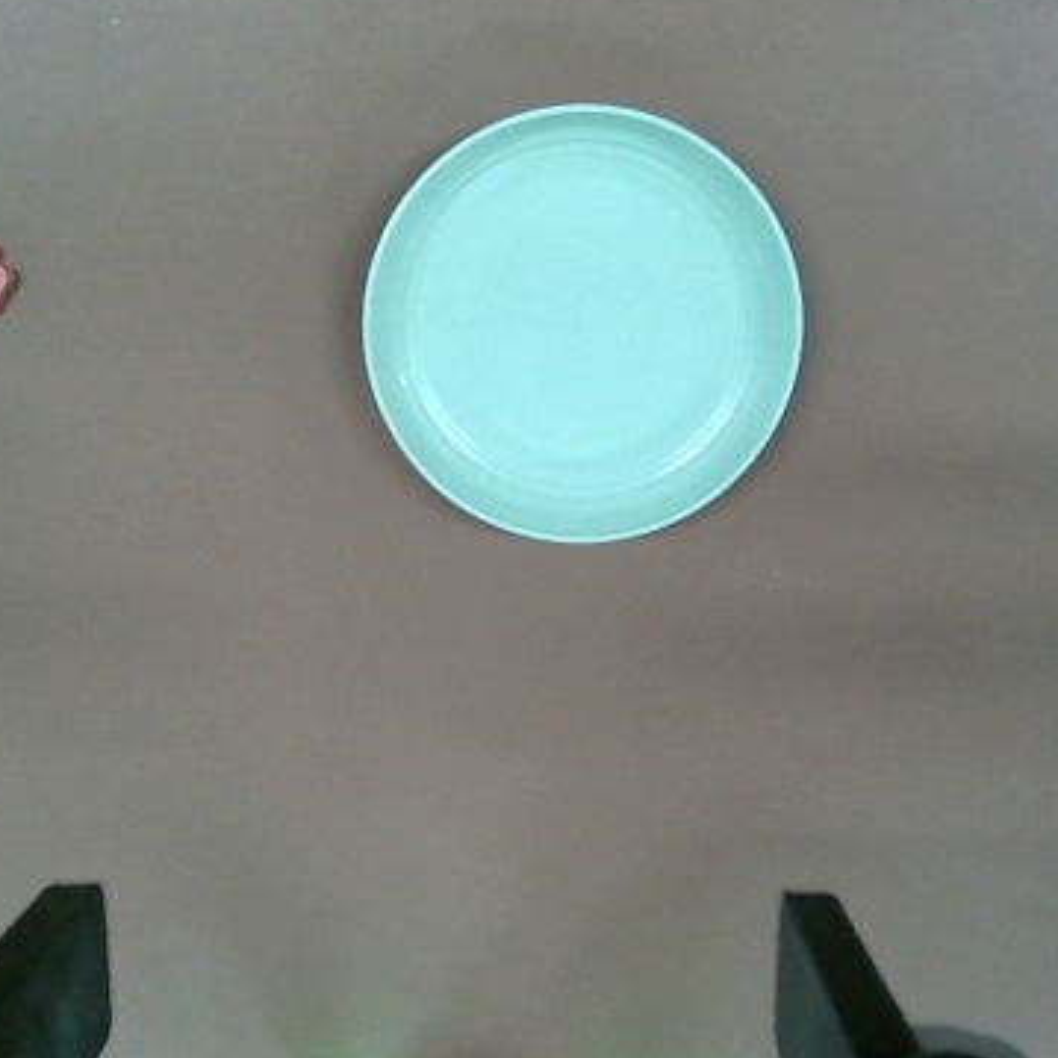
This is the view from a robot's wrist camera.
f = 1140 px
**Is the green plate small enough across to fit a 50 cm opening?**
Yes.

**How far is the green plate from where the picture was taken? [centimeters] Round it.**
53 cm.

